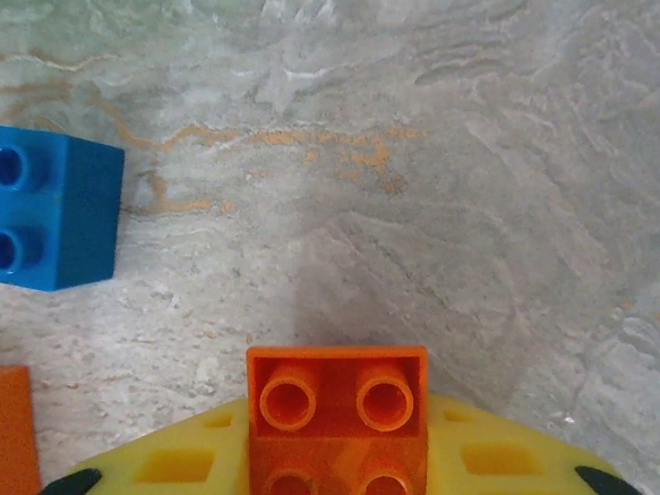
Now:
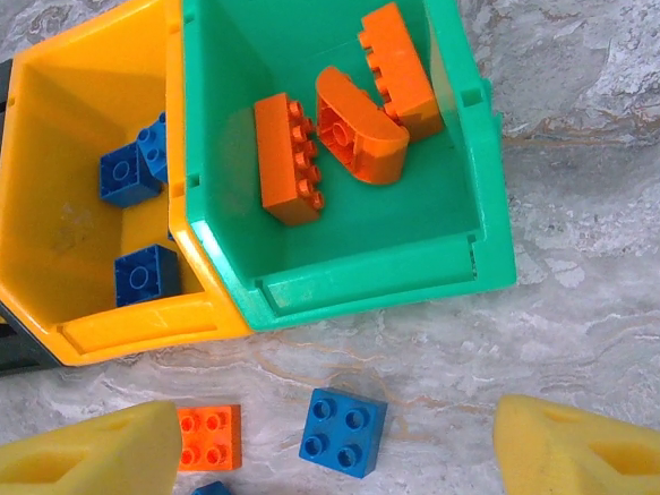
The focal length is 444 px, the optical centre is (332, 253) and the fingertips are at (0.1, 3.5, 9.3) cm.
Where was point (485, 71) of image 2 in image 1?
out of view
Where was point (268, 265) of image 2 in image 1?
out of view
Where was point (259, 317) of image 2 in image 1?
out of view
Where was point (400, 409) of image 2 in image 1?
[150, 157]
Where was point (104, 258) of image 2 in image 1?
out of view
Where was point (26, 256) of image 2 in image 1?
out of view
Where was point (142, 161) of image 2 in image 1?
out of view
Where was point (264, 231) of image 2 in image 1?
out of view
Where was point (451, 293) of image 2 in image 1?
out of view
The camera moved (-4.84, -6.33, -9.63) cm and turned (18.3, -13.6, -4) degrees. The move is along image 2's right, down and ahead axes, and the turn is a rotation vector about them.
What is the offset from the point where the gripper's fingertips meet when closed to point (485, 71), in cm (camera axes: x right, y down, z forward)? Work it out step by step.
Match in image 1: out of view, so can't triangulate
Depth by eye ≈ 23.5 cm
Right of the camera = (x - centre x) · depth / focal length = (485 - 332) · 23.5 / 444 = 8.1 cm
Down from the camera = (y - centre y) · depth / focal length = (71 - 253) · 23.5 / 444 = -9.6 cm
Offset = (right, down, depth) - fingertips = (8.1, -9.6, 23.5) - (0.1, 3.5, 9.3) = (8.0, -13.1, 14.2) cm
Between the fingers? no
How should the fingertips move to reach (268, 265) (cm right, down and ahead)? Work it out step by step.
Match in image 1: out of view, so can't triangulate
Depth by eye ≈ 21.6 cm
Right of the camera = (x - centre x) · depth / focal length = (268 - 332) · 21.6 / 444 = -3.1 cm
Down from the camera = (y - centre y) · depth / focal length = (265 - 253) · 21.6 / 444 = 0.6 cm
Offset = (right, down, depth) - fingertips = (-3.1, 0.6, 21.6) - (0.1, 3.5, 9.3) = (-3.2, -2.9, 12.3) cm
Between the fingers? no
